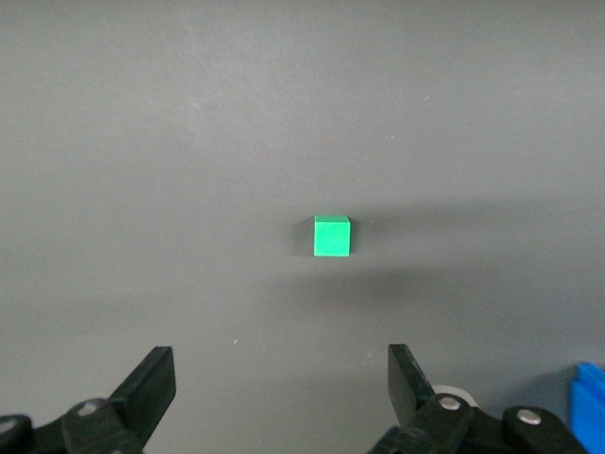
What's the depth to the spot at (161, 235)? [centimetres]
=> 40.0cm.
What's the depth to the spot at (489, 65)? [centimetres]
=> 36.0cm.
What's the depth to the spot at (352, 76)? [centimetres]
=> 36.4cm.
